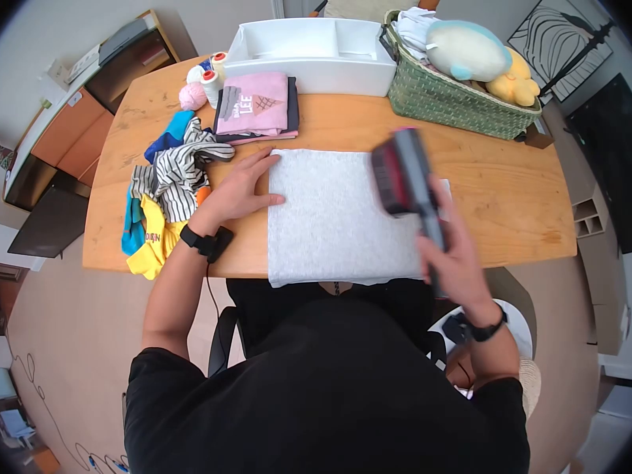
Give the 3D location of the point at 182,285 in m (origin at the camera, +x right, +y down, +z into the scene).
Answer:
(-0.213, 0.077, 0.344)

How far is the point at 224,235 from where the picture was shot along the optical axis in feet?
1.399

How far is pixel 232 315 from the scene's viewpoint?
1.791 feet

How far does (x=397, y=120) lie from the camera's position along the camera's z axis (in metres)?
0.493

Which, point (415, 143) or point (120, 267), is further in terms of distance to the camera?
point (120, 267)

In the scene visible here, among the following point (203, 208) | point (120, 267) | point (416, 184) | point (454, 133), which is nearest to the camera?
point (416, 184)

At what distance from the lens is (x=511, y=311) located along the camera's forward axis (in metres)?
0.779

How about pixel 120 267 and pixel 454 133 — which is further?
pixel 454 133

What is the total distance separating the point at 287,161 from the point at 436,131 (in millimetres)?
364

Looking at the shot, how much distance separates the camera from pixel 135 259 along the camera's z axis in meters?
0.408

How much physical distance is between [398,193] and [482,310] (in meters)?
0.201

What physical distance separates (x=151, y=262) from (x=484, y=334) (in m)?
0.616

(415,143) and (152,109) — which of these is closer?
(415,143)

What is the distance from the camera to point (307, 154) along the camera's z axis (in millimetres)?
481

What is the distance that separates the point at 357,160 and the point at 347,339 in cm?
34.6

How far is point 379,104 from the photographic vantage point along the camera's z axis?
49.6cm

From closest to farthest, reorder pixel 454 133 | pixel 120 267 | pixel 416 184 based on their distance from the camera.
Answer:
pixel 416 184, pixel 120 267, pixel 454 133

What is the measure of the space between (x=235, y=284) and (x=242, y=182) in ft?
0.901

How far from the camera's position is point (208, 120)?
480 millimetres

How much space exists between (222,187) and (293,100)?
0.759 ft

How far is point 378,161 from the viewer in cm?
33.8

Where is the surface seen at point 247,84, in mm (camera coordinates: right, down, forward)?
(-139, -314, 413)

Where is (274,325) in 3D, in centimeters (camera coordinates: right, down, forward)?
(-9.0, 19.1, 49.9)
